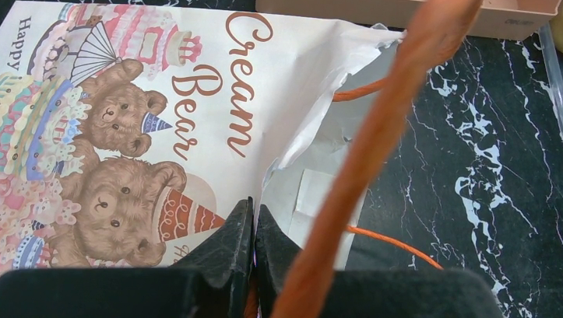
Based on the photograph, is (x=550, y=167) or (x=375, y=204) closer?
(x=375, y=204)

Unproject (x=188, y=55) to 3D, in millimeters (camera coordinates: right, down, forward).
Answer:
(-58, -65, 208)

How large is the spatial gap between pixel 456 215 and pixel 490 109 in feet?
0.437

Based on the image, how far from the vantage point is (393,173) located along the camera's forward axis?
344 mm

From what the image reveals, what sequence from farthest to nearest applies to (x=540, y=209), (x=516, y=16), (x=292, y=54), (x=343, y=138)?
(x=516, y=16)
(x=540, y=209)
(x=343, y=138)
(x=292, y=54)

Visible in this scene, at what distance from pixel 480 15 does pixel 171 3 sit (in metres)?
0.342

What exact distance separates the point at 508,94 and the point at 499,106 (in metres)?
0.022

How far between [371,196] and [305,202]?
0.263ft

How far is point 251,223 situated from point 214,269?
0.041 m

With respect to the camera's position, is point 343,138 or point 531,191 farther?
point 531,191

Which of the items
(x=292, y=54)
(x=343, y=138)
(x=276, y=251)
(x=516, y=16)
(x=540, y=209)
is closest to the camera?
(x=276, y=251)

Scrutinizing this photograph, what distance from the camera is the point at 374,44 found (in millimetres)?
158

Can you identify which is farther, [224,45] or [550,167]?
[550,167]

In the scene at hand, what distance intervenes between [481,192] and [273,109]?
10.65 inches

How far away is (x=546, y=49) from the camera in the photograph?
408 mm

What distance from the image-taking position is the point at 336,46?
0.169 metres

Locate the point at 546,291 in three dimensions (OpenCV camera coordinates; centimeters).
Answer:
(24.8, 12.5, 32.7)

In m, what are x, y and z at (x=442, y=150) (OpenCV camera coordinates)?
(0.166, -0.009, 0.360)

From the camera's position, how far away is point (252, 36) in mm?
198

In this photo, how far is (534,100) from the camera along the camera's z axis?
0.397m

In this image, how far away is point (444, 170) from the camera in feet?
1.158

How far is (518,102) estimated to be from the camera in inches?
15.48

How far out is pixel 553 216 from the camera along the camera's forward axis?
1.160 feet
